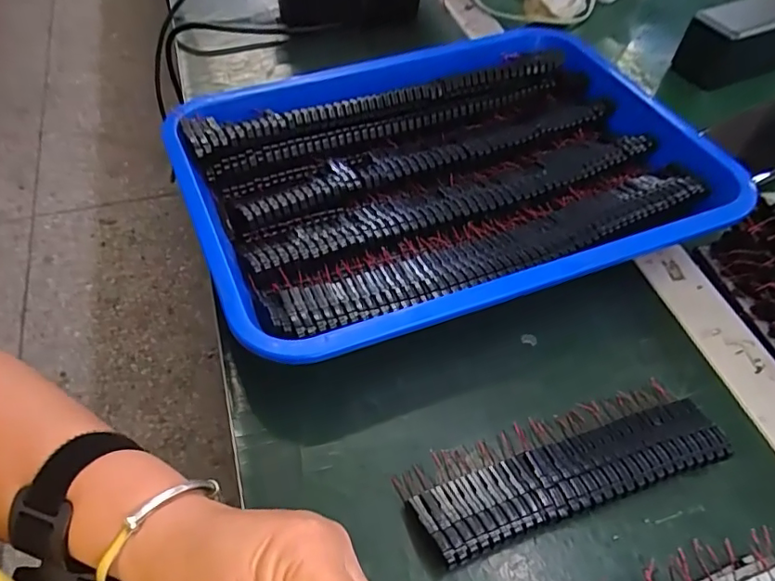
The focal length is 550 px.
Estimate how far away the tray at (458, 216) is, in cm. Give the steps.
Edges: (223, 316), (726, 152)
Physical span ≈ 38.6 cm
Span in the image = √((726 - 223)² + (316 - 152)²) = 529 px
Depth = focal length · physical span / span in the image = 550 · 38.6 / 529 = 40.1 cm
